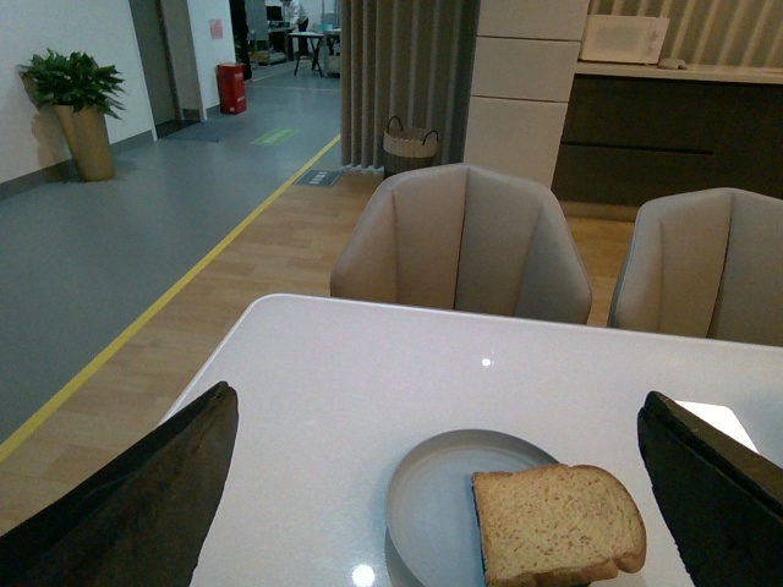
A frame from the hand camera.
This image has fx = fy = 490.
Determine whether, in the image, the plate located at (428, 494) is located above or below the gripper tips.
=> Below
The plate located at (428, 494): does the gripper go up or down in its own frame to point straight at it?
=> Down
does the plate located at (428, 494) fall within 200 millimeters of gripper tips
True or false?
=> False
